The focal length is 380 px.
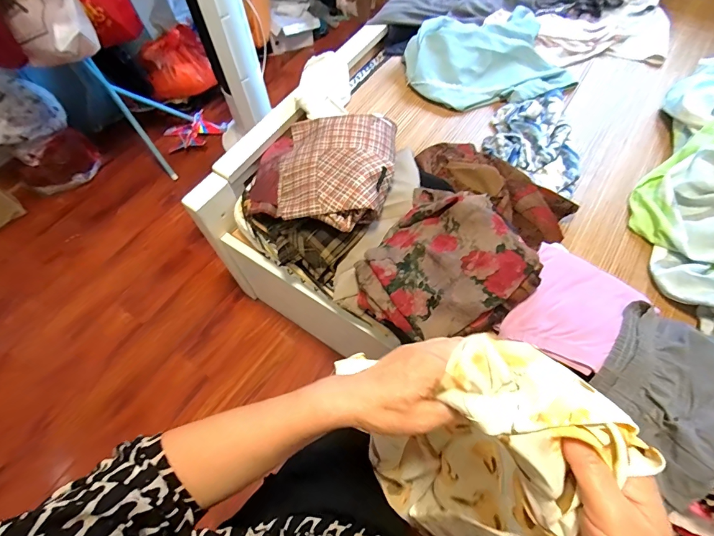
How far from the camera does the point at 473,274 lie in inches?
24.39

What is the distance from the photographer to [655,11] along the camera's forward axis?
1145 mm

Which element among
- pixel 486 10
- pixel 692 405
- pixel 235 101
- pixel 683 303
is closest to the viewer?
pixel 692 405

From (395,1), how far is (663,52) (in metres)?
0.772

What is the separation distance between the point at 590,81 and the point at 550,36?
0.173 m

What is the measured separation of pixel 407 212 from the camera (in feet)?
2.477

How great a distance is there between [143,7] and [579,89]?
1751 millimetres

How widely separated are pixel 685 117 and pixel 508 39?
0.468m

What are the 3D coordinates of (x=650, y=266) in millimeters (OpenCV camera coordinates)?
(591, -3, 761)

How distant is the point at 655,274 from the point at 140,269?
1.439m

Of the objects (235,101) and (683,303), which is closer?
(683,303)

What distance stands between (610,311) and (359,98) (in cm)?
76.8

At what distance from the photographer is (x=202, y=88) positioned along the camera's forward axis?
1.458 m

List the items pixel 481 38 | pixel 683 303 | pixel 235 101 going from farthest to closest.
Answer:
pixel 235 101
pixel 481 38
pixel 683 303

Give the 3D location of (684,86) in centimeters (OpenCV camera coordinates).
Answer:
(79.6, -44.2, 91.8)

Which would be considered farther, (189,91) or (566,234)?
(189,91)

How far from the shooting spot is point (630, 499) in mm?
232

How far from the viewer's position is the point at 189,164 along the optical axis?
1477mm

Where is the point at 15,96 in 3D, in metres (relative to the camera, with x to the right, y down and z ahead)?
(-1.107, -0.555, 1.226)

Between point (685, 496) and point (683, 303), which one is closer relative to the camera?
point (685, 496)

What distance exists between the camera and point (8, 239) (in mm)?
1330

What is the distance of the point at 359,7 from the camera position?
74.11 inches

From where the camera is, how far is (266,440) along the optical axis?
32.9cm
